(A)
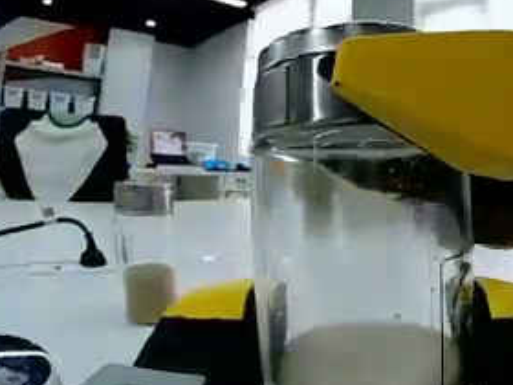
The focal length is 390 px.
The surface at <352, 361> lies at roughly 0.08 m from the camera.
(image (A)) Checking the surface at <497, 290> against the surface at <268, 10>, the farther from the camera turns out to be the surface at <268, 10>.
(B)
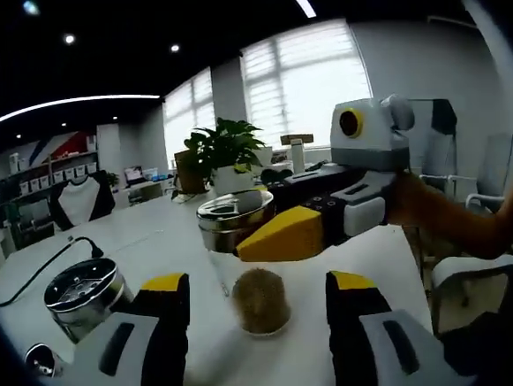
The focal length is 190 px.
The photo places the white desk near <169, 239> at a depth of 0.41 m.
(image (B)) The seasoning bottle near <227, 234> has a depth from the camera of 0.10 m.
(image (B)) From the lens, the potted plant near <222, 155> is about 0.84 m away.
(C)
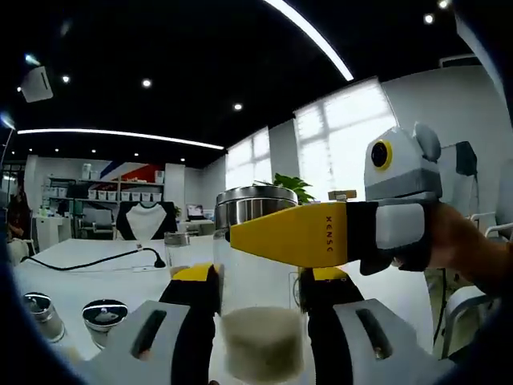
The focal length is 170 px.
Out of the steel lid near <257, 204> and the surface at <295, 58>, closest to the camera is the steel lid near <257, 204>.
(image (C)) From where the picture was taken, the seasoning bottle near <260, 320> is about 0.07 m away.
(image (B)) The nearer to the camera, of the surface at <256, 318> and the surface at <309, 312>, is the surface at <256, 318>.
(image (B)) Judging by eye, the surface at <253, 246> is 0.09 m from the camera.
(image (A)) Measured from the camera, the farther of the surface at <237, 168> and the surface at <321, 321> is the surface at <237, 168>.
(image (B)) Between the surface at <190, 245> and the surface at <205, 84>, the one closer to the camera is the surface at <190, 245>.
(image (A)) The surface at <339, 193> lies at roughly 0.08 m from the camera.
